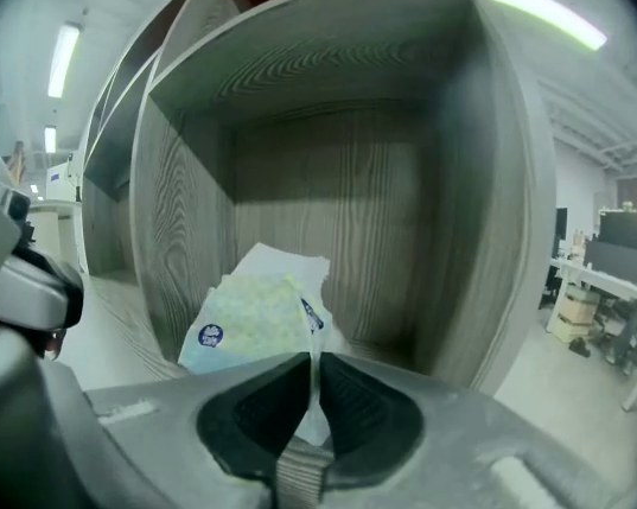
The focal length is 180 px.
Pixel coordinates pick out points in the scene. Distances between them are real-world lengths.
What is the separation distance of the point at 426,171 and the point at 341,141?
3.64 inches

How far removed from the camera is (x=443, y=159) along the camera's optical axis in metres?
0.132

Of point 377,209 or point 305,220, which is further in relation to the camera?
point 305,220

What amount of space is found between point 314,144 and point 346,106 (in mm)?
54

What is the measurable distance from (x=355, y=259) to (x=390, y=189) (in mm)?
80

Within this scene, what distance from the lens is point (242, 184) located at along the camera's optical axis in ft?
0.723

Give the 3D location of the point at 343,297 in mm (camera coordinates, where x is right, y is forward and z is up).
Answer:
(28, 199, -49)

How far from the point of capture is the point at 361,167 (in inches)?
6.77

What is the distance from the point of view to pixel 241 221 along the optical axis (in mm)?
229

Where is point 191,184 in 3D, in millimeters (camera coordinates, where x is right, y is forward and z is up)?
(-138, 164, 78)

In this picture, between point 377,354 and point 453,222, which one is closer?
point 453,222

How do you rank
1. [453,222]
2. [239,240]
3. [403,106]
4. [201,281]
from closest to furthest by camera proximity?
[453,222] → [403,106] → [201,281] → [239,240]

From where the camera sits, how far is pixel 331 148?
0.178 m

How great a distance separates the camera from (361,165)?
17.2 centimetres

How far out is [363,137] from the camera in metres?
0.166

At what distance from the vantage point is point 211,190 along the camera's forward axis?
0.192 m

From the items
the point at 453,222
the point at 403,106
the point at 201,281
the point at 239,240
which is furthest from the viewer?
the point at 239,240

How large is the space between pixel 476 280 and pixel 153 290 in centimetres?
25.3

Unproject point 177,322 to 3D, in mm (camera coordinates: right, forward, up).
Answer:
(-155, 158, -73)

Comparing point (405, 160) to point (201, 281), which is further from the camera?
point (201, 281)

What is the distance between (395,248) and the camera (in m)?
0.173

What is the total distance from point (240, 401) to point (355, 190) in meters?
0.187

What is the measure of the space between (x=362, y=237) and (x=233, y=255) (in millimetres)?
175
